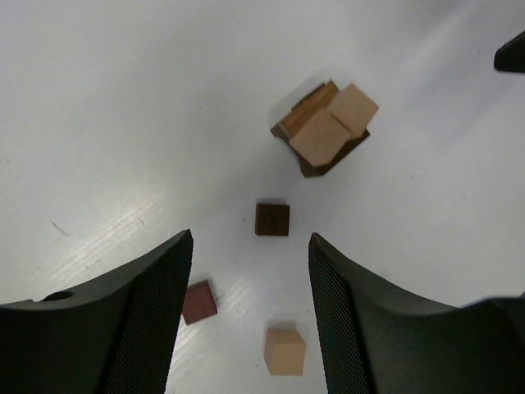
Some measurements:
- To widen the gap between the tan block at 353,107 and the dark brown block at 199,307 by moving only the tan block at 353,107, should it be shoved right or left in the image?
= right
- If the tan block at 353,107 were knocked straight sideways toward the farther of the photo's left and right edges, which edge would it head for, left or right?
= left
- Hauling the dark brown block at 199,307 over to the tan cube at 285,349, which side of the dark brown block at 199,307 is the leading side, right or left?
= right
